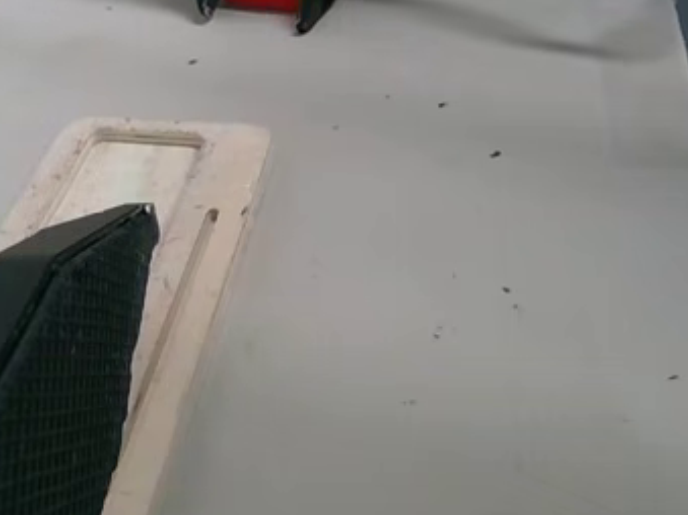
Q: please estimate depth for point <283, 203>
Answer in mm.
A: 211 millimetres
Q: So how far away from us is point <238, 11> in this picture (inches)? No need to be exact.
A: 11 inches
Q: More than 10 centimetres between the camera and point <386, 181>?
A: yes
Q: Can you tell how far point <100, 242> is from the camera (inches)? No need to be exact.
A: 3 inches
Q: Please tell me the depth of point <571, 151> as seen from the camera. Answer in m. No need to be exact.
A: 0.22 metres
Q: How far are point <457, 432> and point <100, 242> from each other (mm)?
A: 100 millimetres
